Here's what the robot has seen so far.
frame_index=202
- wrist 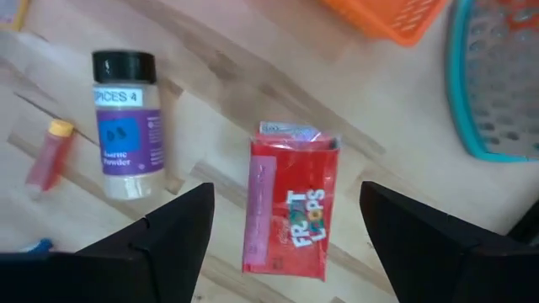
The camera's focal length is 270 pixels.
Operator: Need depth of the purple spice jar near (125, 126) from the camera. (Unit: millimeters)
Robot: roughly 197 mm
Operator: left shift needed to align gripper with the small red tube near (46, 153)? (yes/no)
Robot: yes
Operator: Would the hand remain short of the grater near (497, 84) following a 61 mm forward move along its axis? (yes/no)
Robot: yes
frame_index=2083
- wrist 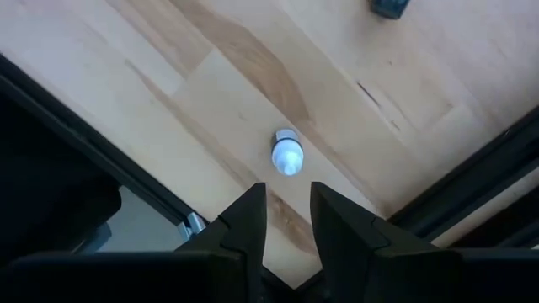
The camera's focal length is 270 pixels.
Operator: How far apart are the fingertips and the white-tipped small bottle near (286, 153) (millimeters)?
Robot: roughly 49 mm
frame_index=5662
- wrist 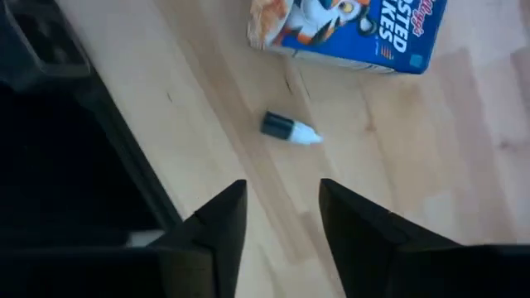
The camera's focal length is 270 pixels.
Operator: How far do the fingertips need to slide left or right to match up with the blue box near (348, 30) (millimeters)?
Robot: 42 mm right
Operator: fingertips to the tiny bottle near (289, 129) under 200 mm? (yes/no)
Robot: yes
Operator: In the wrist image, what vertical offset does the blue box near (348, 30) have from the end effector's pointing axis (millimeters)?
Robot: 66 mm up
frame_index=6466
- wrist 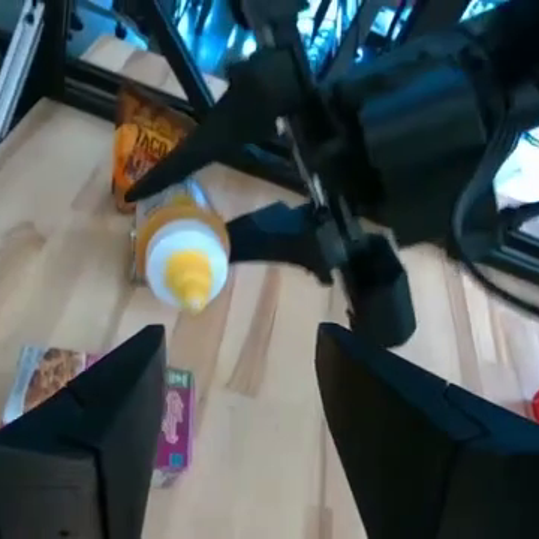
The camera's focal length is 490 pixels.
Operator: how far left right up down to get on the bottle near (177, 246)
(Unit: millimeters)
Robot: 20 mm left, 7 mm up
